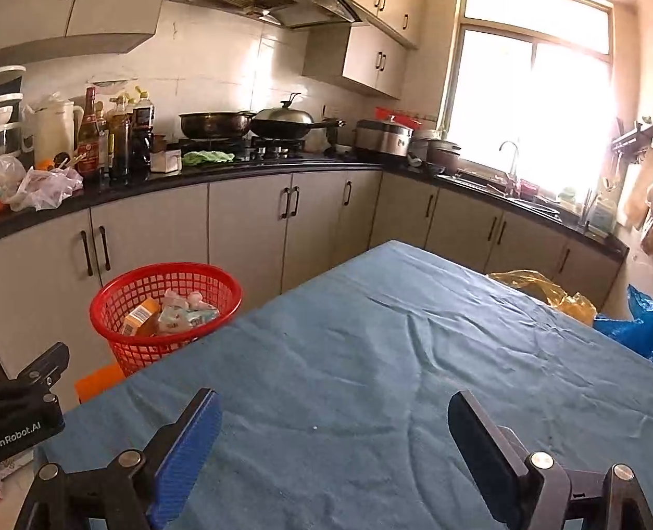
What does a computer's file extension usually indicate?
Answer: The file's type or format
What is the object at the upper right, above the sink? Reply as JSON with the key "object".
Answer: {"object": "window"}
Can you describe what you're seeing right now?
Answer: I see a kitchen with pale cabinets, a dark counter holding cookware and bottles, and a table covered in blue cloth with a red basket at its edge, with black gripper parts in the foreground.
Could you estimate how far the blue cloth near (393, 387) is from the camera? Answer in a sentence.
Answer: The camera is 29.3 cm from the blue cloth near (393, 387).
How much distance separates the camera from pixel (379, 206)? Answer in a sentence.
Answer: The depth is 188.1 cm.
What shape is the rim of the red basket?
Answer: The rim of the red basket is round.
Camera-to-pans near (247, 123) range? Tell me briefly.
Answer: 115.1 cm, roughly.
which one closer to camera, the kitchen counter near (247, 170) or pixel (170, 389)? Answer in a sentence.
Answer: Pixel (170, 389) is closer.
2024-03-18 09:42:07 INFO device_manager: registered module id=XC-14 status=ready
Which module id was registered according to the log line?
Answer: The registered module id is XC-14.
